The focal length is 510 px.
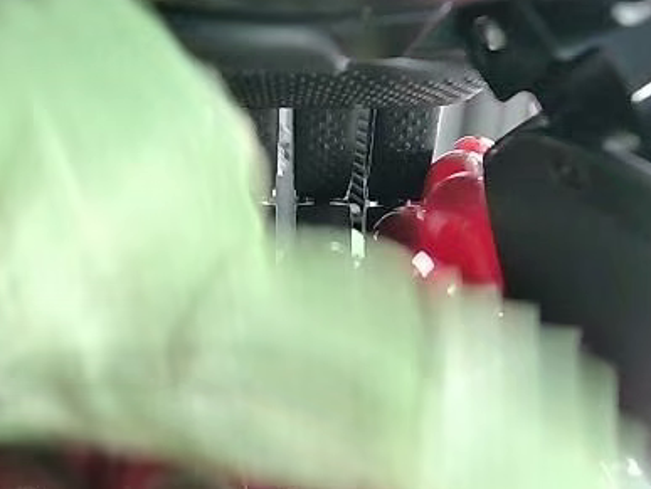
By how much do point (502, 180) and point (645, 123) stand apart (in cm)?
1.8

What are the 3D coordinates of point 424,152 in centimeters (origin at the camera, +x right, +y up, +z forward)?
(2.3, 2.1, 12.1)

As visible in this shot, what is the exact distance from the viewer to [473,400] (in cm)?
6.9

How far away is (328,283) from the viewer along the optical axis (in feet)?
0.218

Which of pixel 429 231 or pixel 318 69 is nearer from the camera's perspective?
pixel 318 69

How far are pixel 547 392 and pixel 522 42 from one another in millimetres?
45

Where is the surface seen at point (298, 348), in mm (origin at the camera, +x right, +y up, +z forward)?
(-3, -13, 64)

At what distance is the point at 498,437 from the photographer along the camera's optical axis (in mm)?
69

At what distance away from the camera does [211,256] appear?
61mm

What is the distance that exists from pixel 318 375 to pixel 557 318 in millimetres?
33

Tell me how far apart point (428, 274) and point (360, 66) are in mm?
44

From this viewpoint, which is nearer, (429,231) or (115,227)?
(115,227)

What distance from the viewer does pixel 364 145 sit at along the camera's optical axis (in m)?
0.118

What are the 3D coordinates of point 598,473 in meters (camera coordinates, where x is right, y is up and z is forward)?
(0.036, -0.031, 0.071)

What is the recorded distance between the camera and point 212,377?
6.2 cm

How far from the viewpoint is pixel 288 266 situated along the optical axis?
6.5 cm

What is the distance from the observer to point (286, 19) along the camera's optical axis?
0.178 ft

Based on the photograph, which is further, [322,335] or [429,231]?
[429,231]

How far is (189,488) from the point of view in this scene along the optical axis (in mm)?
69

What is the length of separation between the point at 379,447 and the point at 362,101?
5.6cm
